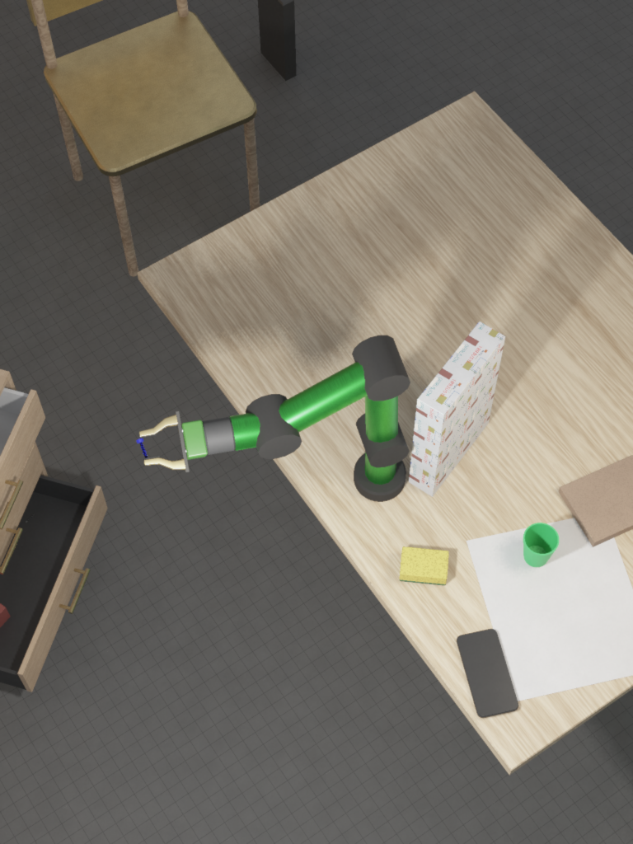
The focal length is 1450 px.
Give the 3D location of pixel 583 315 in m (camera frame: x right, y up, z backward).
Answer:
(0.546, 0.218, -2.958)

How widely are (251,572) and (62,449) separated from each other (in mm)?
605

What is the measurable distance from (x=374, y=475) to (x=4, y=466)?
0.80m

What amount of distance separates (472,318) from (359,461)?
1.381 feet

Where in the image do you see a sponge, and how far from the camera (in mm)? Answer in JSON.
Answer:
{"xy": [424, 565], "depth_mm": 2650}

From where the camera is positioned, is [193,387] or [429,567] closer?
[429,567]

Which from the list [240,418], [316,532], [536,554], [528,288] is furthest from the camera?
[316,532]

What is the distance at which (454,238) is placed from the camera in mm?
3055

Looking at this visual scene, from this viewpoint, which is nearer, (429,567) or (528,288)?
(429,567)

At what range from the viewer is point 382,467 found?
267.1cm

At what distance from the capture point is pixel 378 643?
11.388 ft

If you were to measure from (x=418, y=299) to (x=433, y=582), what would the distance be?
2.079ft

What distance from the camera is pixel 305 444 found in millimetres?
2815

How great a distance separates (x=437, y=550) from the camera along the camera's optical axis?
8.748 feet

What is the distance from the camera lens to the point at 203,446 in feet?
7.86

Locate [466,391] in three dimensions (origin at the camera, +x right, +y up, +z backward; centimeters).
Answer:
(26.3, 5.3, -253.6)

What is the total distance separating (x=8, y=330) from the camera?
3917 millimetres

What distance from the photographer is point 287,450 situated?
8.005 ft
